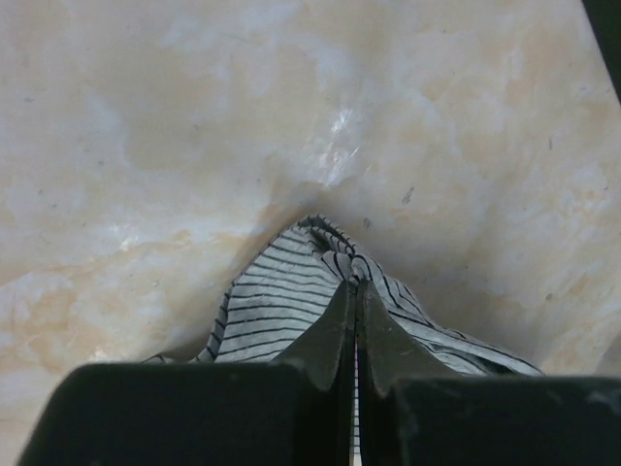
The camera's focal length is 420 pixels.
[request] From the camera, how far is point (472, 39)?
A: 303 millimetres
B: 184 millimetres
[reply] B
[request] From the camera, how far is point (620, 440)?
A: 29 millimetres
B: 14 millimetres
[reply] A
[request] From the camera, how far is point (512, 247)?
A: 814 millimetres
B: 249 millimetres
C: 451 millimetres
D: 138 millimetres
[reply] B
[request] From the camera, how far is point (126, 195)?
A: 255 millimetres
B: 175 millimetres
[reply] B
